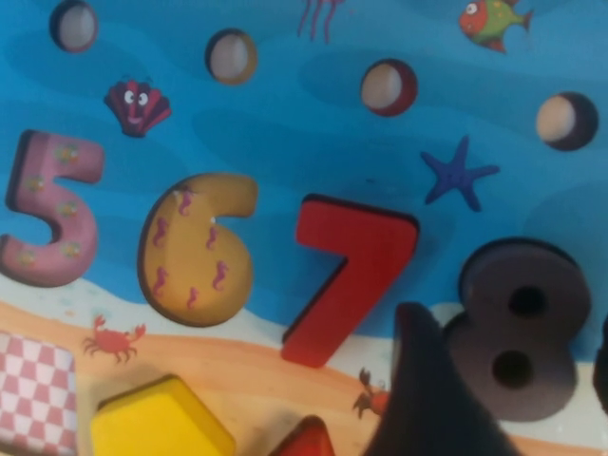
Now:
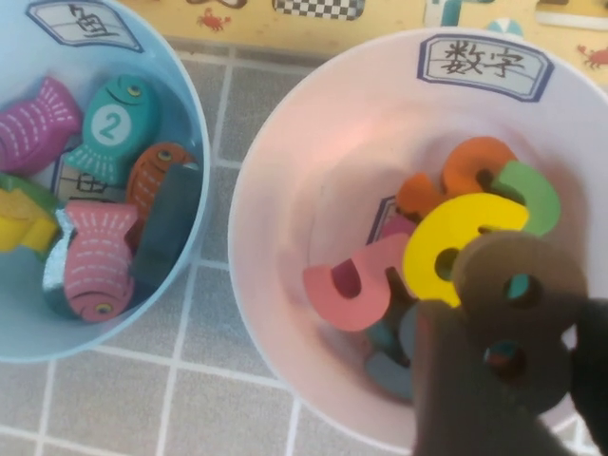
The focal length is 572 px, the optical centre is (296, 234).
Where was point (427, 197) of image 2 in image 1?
out of view
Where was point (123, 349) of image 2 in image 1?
out of view
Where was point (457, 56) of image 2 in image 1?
out of view
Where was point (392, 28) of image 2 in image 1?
out of view
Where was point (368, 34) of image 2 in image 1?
out of view
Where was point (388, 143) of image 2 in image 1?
out of view
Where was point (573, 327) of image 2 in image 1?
on the gripper
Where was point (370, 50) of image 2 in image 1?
out of view
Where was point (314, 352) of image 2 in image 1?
out of view
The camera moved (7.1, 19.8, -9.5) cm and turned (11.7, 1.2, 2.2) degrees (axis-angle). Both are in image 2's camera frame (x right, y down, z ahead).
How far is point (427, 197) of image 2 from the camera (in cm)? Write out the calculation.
Match in image 1: out of view, so can't triangulate
Estimated depth: about 19.2 cm
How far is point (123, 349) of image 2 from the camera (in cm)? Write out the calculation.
Match in image 1: out of view, so can't triangulate
Estimated depth: about 22.0 cm
